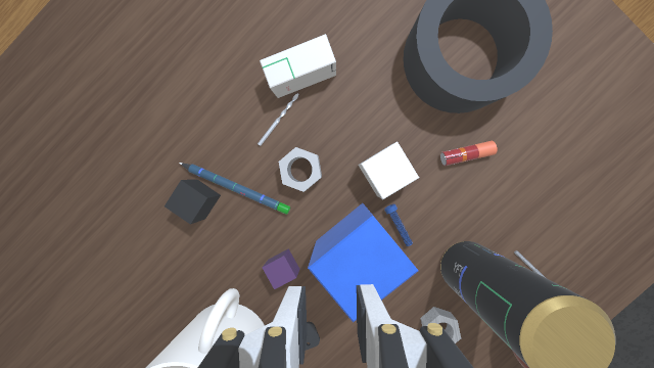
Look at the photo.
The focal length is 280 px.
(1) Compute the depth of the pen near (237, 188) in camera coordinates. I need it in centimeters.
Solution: 28.6 centimetres
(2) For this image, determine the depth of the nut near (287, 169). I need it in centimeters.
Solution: 27.4 centimetres
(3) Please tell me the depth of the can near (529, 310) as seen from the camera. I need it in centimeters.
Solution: 16.2 centimetres
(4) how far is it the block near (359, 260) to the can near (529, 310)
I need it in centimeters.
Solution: 10.6 centimetres
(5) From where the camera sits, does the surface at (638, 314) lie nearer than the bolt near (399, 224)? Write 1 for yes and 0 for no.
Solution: 0
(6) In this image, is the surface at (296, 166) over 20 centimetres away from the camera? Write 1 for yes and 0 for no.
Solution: 1
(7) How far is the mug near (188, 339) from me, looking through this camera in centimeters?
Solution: 23.5 centimetres
